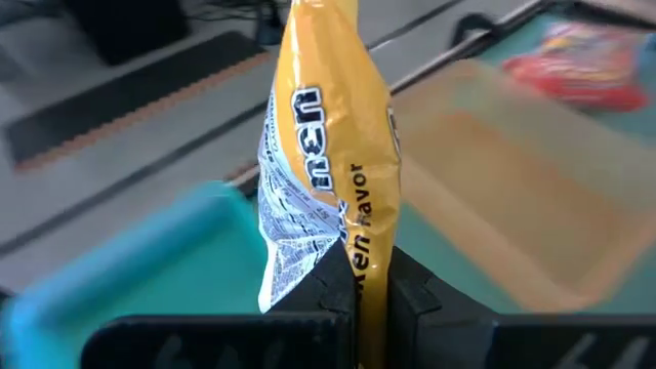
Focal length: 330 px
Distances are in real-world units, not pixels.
(1) Next, the distance between the point at (x=528, y=130) and the point at (x=527, y=174).
Solution: Roughly 5.4 cm.
(2) Tell me how far into the scene the point at (x=528, y=130) sits, measured from the camera.
Solution: Roughly 38.1 cm.
(3) Which one is deeper in the image, the point at (x=73, y=113) or the point at (x=107, y=260)?
Solution: The point at (x=73, y=113).
(4) Of the two, the point at (x=179, y=104) and the point at (x=527, y=174), which is closest to the camera?
Solution: The point at (x=527, y=174).
